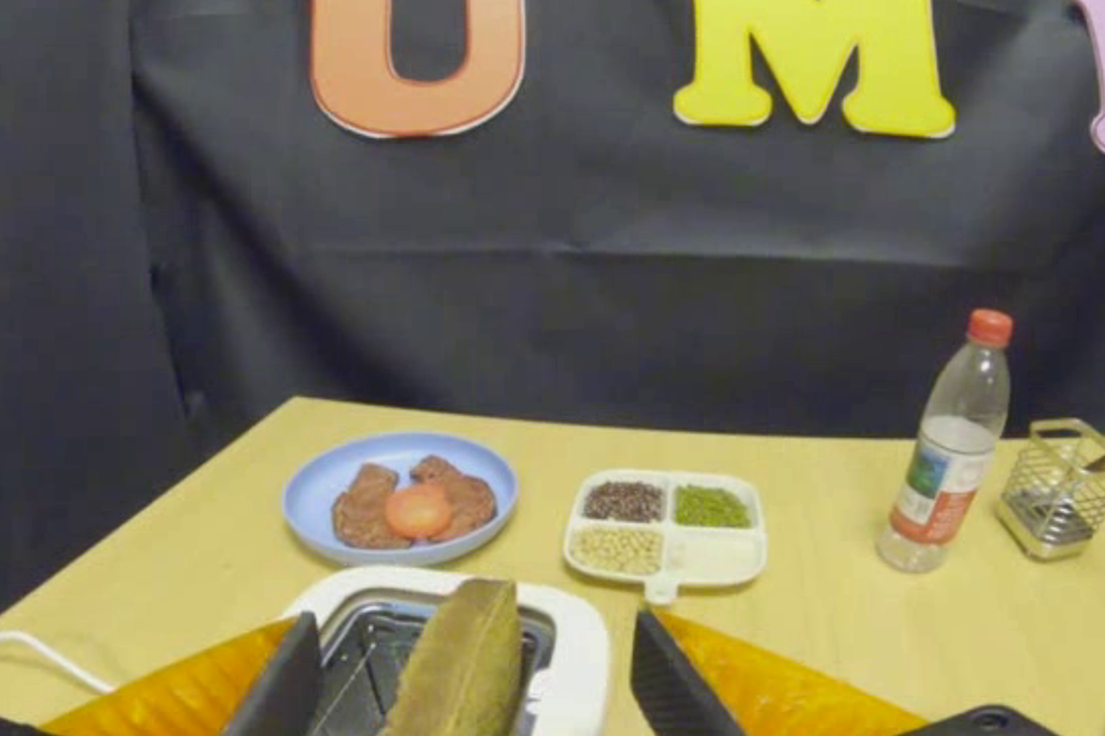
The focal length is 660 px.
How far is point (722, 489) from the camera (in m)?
0.552
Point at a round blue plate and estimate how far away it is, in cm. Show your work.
Position in the image: (390, 451)
Edges: (282, 498), (516, 498)
Span in the image = 516 − 282 = 234 px
Actual span ≈ 20.5 cm
Distance from the camera = focal length × actual span / span in the image = 660 × 20.5 / 234 = 57.8 cm
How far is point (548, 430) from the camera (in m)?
0.716
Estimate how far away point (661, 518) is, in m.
0.518
